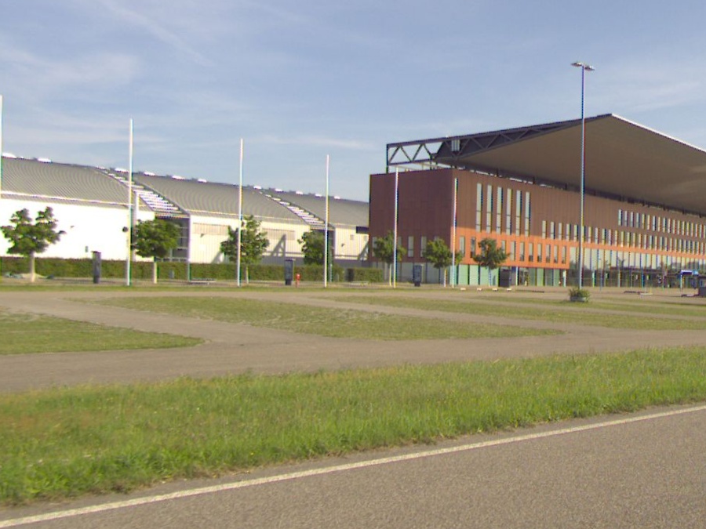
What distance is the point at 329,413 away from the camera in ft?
29.6

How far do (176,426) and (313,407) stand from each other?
1715 mm

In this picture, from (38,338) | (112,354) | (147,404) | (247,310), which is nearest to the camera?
(147,404)

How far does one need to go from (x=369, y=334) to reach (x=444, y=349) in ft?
16.4

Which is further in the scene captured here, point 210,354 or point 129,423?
point 210,354

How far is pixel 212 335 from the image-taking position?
26415mm

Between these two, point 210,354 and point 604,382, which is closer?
point 604,382

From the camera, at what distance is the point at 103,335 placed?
84.9ft

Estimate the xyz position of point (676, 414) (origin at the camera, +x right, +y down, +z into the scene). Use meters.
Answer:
(3.91, 1.75, 8.91)

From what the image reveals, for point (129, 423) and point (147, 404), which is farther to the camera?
point (147, 404)

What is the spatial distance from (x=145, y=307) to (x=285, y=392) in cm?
2911

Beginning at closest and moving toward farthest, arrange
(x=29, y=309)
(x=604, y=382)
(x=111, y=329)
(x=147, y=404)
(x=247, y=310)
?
(x=147, y=404) → (x=604, y=382) → (x=111, y=329) → (x=29, y=309) → (x=247, y=310)

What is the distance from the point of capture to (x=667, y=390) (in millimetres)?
10470

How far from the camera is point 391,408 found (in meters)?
9.15

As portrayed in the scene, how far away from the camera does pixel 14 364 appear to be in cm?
1910

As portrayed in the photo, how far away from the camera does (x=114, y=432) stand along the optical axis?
7.94 meters

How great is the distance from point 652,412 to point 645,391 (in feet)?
3.40

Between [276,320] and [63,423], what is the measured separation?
25400 mm

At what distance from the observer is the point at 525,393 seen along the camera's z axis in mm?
9886

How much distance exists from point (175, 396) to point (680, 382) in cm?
745

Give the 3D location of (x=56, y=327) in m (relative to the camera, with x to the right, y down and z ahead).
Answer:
(-9.70, 2.07, 27.92)

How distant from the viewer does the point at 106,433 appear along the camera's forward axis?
8029mm

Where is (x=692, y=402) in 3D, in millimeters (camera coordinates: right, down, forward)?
(4569, 1790, 9903)
